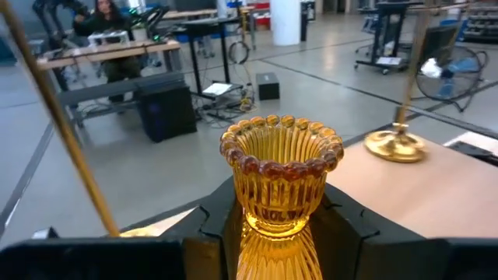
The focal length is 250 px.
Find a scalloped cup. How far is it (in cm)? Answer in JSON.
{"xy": [282, 152], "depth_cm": 9.7}
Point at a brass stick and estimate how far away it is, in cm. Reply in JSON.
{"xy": [47, 96], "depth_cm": 12.2}
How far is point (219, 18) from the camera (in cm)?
288.1
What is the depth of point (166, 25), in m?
3.012
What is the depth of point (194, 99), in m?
3.225
